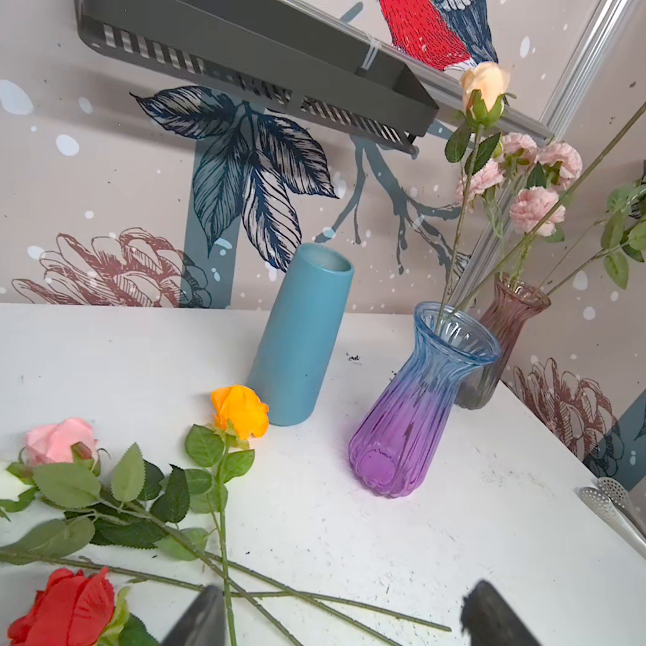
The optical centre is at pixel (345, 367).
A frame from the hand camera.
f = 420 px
Query: What translation, in cm, carries the fingertip point onto the red rose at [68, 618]? Express it along the camera axes: x right, y down, z forward.
Result: (-18.9, 11.3, 19.3)
Query: The matte blue cylindrical vase's position minus the fingertip position, in camera axes x right, y down, z forward, units of cm: what is it?
Result: (-5.8, -6.8, 40.5)
